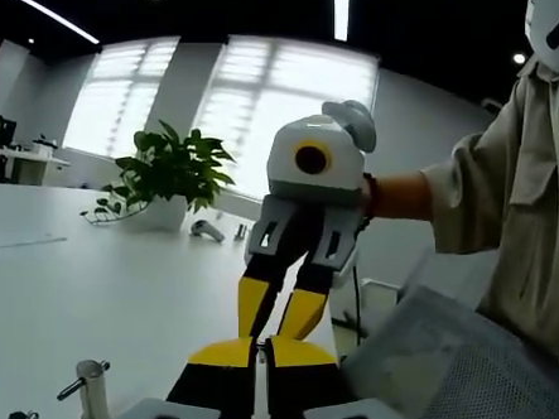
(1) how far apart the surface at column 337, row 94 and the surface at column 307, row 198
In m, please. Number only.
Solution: 2.58
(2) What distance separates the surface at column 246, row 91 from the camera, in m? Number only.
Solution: 2.60
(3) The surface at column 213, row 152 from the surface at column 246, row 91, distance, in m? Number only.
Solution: 2.02
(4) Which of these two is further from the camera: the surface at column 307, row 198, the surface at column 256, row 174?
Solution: surface at column 256, row 174
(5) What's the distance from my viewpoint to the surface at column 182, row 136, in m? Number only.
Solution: 2.64
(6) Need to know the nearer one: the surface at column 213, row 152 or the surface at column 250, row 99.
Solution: surface at column 213, row 152
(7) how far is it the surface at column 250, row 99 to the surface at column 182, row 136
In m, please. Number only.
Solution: 0.82
